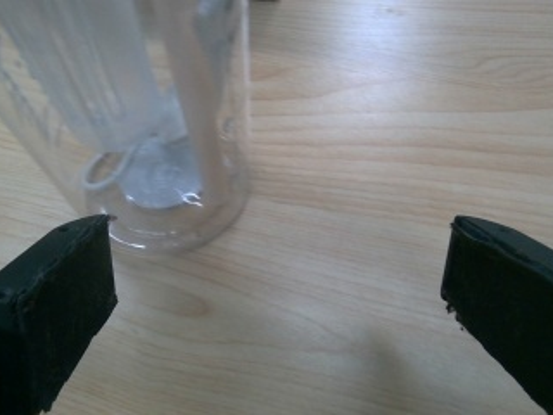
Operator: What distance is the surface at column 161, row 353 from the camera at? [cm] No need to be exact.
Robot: I'd say 12 centimeters.
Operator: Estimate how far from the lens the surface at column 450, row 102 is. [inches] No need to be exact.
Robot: About 7 inches.
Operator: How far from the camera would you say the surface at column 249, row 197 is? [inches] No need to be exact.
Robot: 6 inches or so.
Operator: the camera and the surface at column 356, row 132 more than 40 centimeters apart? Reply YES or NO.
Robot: NO
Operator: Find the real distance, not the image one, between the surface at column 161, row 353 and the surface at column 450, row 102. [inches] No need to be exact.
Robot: Looks like 6 inches.
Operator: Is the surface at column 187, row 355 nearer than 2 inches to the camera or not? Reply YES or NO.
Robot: NO
